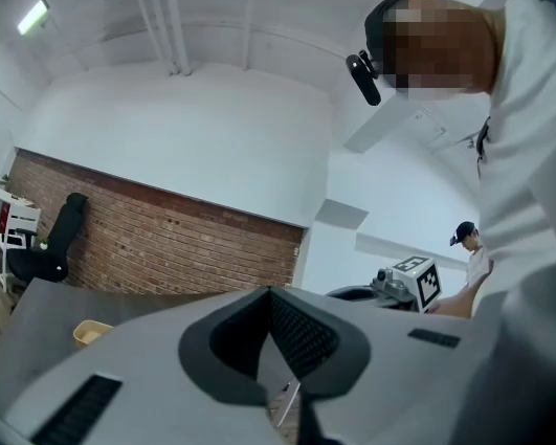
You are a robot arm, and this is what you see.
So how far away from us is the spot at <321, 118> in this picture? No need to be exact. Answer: 145 cm.
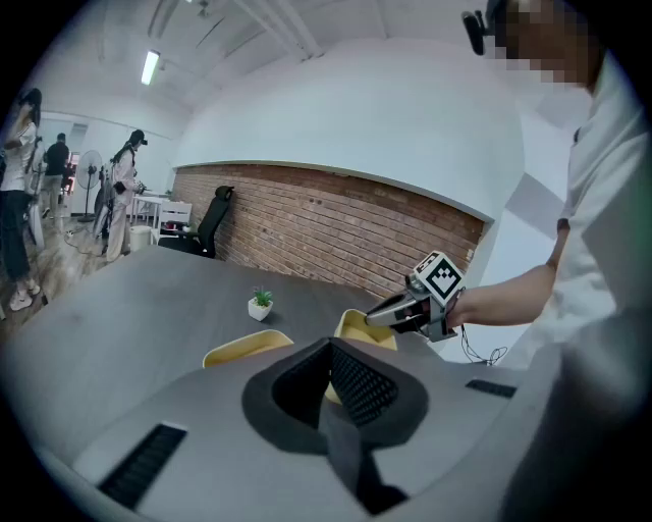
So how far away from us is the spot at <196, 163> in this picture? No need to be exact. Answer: 178 cm.
